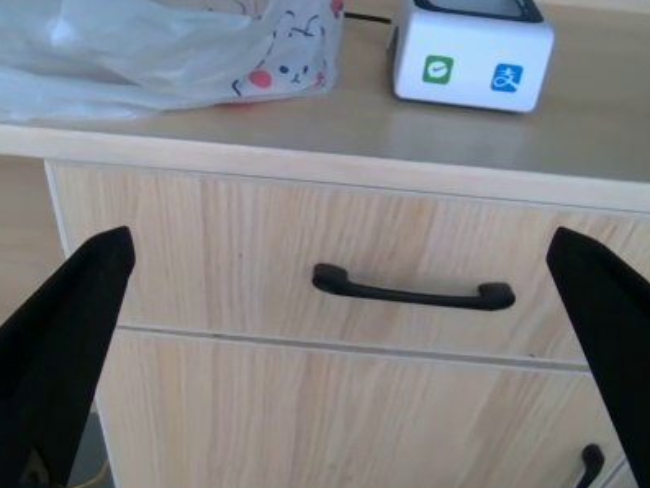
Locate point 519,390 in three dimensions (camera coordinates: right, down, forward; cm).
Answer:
(15.6, 11.9, 43.0)

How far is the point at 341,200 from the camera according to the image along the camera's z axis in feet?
1.036

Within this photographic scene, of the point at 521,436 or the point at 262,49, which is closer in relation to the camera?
the point at 262,49

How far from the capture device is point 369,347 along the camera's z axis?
0.395 meters

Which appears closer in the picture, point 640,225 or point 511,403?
point 640,225

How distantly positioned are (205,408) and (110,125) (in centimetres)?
25.1

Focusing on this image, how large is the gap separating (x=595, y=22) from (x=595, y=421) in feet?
1.203

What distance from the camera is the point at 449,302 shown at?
0.345m

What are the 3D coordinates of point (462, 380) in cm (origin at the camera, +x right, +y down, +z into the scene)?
(10.8, 10.9, 42.1)

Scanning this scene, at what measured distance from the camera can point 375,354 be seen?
40.1cm

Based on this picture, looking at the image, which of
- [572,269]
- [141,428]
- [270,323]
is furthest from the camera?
[141,428]

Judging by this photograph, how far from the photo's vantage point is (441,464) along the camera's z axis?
1.626 ft

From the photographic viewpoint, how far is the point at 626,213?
326mm

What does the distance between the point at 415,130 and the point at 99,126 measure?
180mm

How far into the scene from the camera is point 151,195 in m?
0.313

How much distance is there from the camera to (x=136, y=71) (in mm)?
281

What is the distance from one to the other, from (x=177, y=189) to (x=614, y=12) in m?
0.493

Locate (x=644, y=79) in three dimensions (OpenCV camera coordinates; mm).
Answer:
(237, -122, 411)

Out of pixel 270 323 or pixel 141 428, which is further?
pixel 141 428

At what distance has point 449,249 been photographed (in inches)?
13.36

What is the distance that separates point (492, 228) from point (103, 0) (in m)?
0.247

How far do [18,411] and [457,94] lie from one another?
332 millimetres

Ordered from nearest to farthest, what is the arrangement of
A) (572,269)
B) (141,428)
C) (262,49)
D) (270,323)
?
(572,269), (262,49), (270,323), (141,428)
